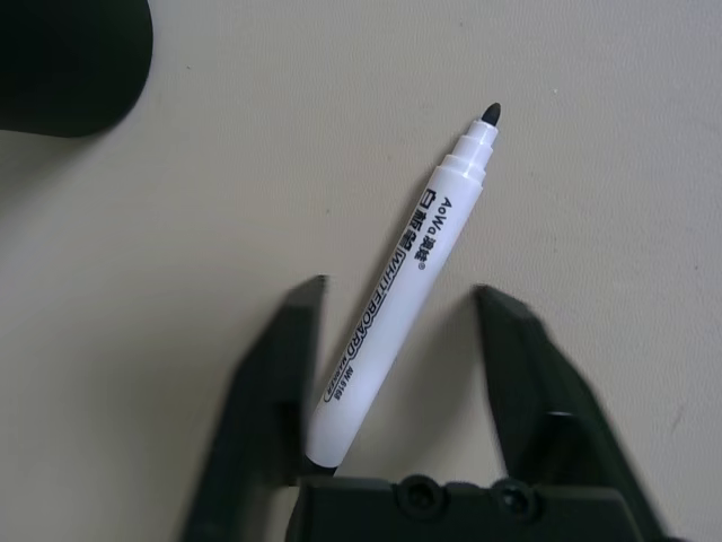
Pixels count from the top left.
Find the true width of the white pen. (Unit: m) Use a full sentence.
For the white pen, the width is 0.014 m.
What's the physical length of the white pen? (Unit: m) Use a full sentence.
The object referred to as the white pen is roughly 0.119 m long.
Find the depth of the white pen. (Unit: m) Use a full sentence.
The z-distance from the camera to the white pen is 0.126 m.
